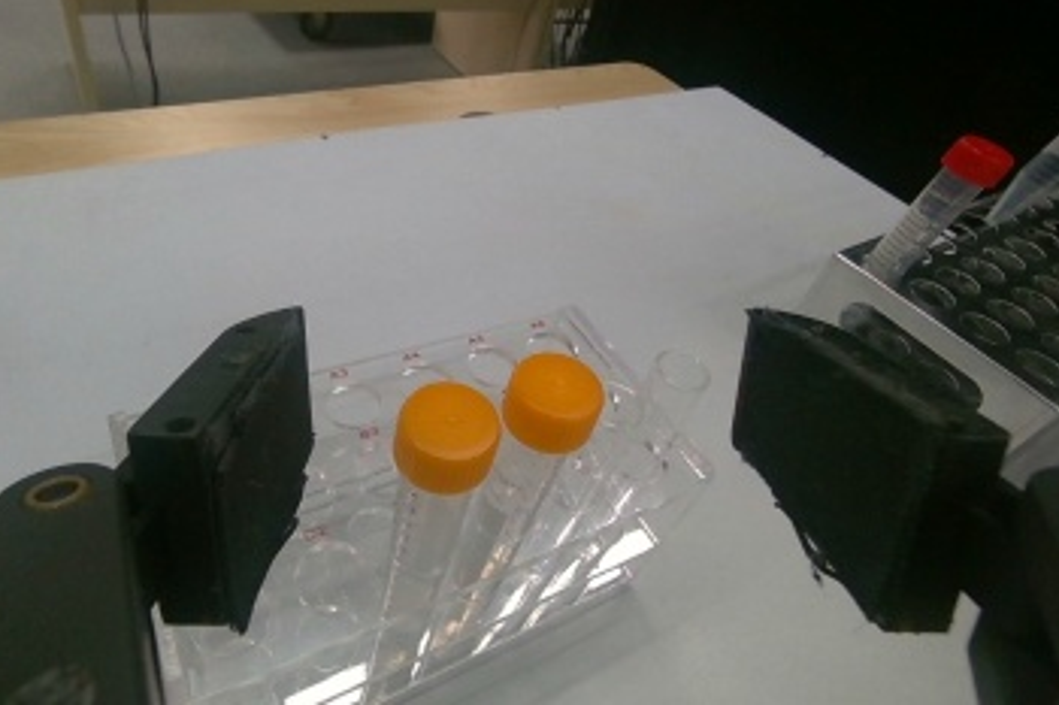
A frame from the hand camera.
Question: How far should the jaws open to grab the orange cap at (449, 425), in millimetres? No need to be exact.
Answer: 19 millimeters

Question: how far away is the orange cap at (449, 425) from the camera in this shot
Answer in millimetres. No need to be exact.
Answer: 128 millimeters

